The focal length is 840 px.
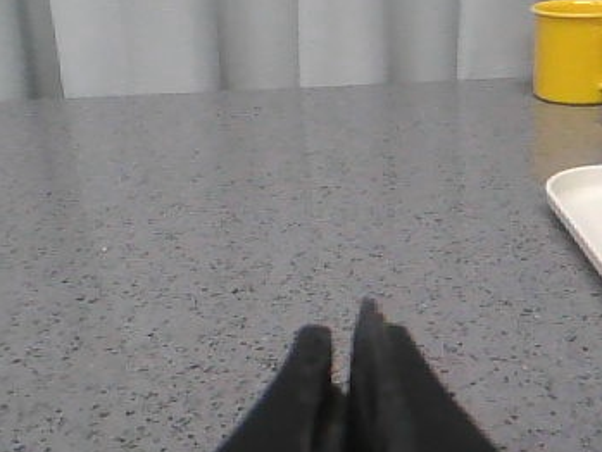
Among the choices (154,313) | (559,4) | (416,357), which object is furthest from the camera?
(559,4)

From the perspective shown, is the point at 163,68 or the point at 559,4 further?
the point at 163,68

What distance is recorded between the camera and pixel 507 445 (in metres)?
0.258

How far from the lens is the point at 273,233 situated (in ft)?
1.396

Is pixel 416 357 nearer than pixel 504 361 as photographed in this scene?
Yes

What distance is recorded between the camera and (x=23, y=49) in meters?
0.719

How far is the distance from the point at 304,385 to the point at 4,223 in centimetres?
39.7

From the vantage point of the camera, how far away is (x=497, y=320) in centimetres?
32.9

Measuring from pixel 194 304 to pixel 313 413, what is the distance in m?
0.271

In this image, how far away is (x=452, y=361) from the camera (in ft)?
0.993

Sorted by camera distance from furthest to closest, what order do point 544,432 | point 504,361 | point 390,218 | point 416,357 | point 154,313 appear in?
point 390,218 → point 154,313 → point 504,361 → point 544,432 → point 416,357

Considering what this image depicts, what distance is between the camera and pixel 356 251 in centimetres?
39.9

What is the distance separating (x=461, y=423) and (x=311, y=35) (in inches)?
25.27

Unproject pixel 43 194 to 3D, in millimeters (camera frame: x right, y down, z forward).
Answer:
(-150, -19, 507)

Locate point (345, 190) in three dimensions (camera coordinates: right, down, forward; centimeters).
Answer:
(2.5, -2.0, 47.8)

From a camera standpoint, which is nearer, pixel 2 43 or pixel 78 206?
pixel 78 206

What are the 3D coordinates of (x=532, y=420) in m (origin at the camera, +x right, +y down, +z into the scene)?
(0.074, 0.062, 0.268)

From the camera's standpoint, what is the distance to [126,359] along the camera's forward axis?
32.4cm

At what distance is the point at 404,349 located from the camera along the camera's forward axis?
110 millimetres

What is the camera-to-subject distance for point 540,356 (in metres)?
0.302

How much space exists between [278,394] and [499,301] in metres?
0.256

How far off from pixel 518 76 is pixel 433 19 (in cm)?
8.9

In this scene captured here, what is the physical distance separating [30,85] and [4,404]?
484 millimetres
